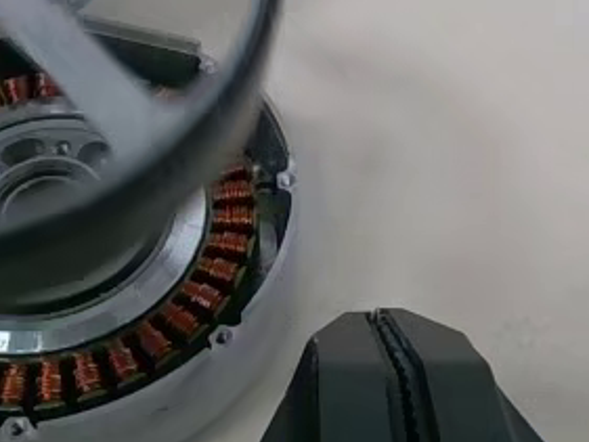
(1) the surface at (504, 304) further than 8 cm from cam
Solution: yes
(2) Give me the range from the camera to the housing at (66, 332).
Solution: Maybe 14.0 cm.
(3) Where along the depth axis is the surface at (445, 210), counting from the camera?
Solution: It's 18.2 cm away.
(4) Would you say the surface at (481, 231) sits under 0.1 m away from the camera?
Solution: no
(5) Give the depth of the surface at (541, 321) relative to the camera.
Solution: 16.8 cm or so.
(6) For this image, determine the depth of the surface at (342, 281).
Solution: 17.4 cm.
